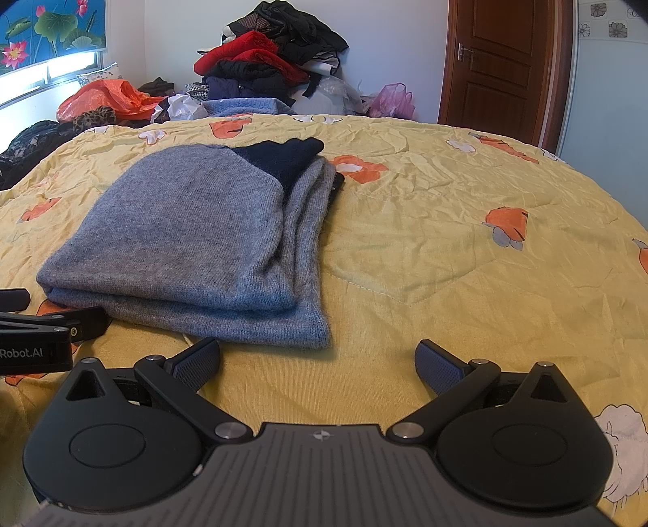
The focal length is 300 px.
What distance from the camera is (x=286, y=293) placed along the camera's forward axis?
0.146 metres

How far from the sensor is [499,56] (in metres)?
1.540

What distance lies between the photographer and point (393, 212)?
0.260 metres

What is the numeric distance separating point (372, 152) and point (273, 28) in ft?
5.441

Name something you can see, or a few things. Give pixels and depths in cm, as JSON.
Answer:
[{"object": "garment", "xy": [195, 239], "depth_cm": 18.8}, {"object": "bedspread", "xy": [446, 264], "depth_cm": 20.2}]

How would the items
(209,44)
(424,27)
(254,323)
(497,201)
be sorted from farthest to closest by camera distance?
(209,44) → (424,27) → (497,201) → (254,323)

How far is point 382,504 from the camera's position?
36mm

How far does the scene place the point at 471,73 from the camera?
1.698 meters

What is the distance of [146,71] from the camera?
2.077 metres

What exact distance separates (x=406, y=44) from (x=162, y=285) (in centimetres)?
241.0

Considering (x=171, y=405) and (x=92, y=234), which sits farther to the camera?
(x=92, y=234)

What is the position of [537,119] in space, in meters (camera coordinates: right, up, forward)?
(1.762, 1.233, 1.743)

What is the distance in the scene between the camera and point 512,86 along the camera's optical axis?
1.657m

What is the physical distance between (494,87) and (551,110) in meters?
1.119

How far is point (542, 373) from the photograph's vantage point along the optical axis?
0.227ft

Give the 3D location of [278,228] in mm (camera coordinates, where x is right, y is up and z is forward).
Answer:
(-25, 26, 182)

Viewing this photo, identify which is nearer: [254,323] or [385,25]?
[254,323]

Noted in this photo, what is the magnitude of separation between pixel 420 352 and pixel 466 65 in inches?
95.64
